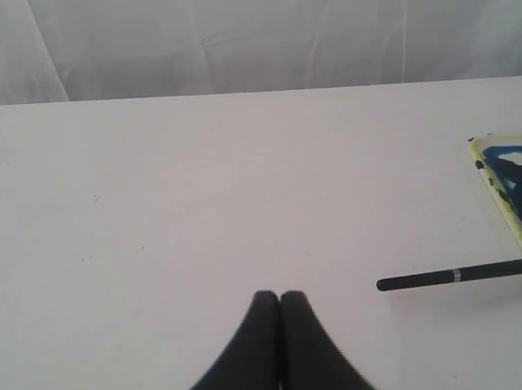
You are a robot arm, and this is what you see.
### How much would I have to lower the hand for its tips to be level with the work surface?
162 millimetres

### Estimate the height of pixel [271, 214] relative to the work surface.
0 millimetres

